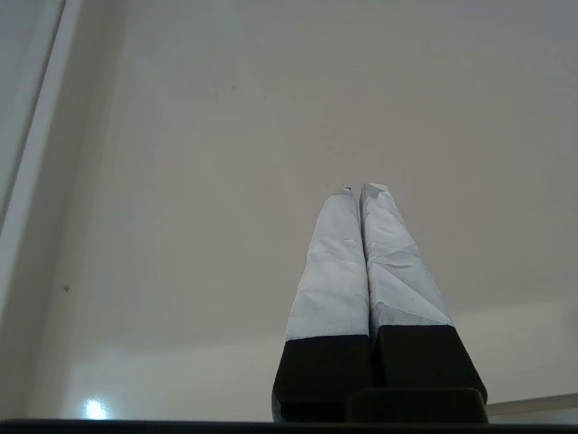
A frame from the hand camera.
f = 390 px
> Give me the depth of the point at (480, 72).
Around 248 mm
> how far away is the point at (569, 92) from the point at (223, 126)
Around 224 mm
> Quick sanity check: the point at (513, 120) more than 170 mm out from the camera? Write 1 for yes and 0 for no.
1
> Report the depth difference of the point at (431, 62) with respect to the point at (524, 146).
Around 40 mm
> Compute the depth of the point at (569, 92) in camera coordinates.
Around 228 mm
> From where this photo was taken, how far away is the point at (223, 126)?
Around 275 mm
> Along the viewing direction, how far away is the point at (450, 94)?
Around 246 mm
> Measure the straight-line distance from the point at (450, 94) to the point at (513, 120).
Around 43 mm
